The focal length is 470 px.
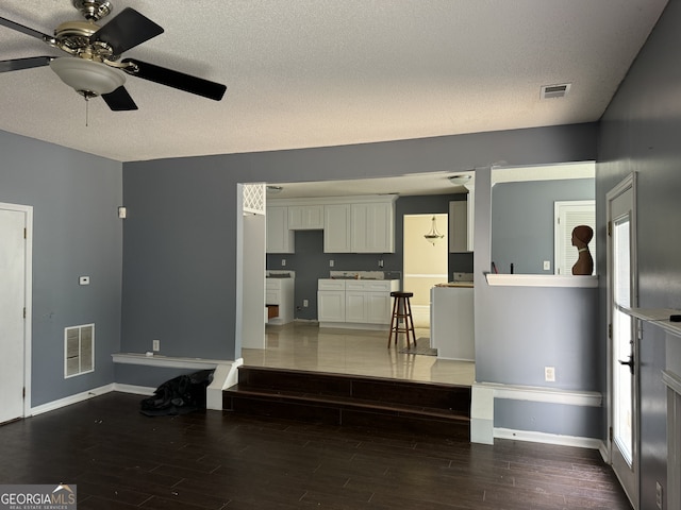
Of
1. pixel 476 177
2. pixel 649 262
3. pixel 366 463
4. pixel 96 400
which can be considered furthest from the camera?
pixel 96 400

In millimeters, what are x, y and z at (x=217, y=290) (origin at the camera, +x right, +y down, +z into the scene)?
(-1295, 376, 4902)

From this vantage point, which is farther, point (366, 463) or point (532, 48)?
point (366, 463)

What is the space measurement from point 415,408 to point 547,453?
108 centimetres

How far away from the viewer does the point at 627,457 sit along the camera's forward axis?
2910mm

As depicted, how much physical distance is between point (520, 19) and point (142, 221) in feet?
14.4

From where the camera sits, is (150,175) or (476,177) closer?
(476,177)

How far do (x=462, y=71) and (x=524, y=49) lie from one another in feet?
1.26

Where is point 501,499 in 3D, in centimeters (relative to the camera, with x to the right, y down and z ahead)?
(99, 151, 286)

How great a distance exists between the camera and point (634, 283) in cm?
256

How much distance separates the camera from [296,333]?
734 cm

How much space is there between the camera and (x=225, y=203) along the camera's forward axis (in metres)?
4.90

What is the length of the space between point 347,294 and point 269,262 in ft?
6.45

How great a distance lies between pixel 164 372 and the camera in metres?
5.01

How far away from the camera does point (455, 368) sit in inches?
193

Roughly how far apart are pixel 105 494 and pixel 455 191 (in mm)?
6431

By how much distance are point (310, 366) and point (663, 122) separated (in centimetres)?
372

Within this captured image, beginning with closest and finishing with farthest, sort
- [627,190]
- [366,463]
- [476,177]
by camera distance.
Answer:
[627,190] → [366,463] → [476,177]

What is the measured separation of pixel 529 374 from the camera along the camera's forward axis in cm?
390

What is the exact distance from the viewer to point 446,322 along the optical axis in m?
5.46

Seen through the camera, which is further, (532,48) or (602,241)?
(602,241)

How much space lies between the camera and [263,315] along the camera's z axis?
19.9ft

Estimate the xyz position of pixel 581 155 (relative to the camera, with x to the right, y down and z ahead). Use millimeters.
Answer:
(1962, -810, 3787)
